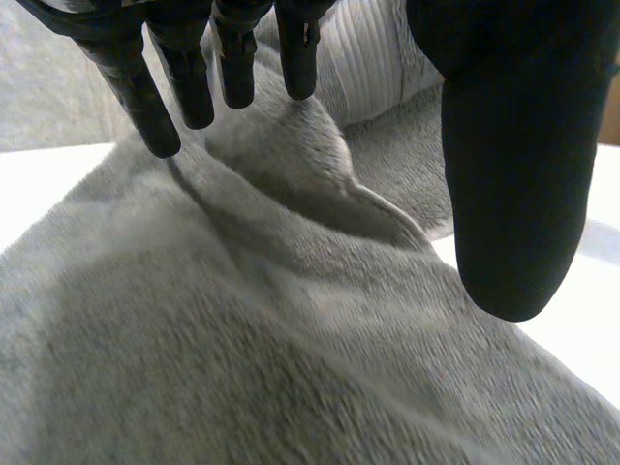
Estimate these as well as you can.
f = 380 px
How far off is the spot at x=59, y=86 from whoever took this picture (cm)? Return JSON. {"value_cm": 57.6}
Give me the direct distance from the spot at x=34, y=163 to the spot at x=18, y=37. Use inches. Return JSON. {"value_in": 7.1}
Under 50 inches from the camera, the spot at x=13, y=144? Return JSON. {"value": true}
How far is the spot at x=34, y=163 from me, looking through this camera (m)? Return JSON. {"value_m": 0.527}
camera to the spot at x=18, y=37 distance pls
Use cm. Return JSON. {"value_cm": 53.4}
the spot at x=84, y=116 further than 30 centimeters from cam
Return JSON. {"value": true}
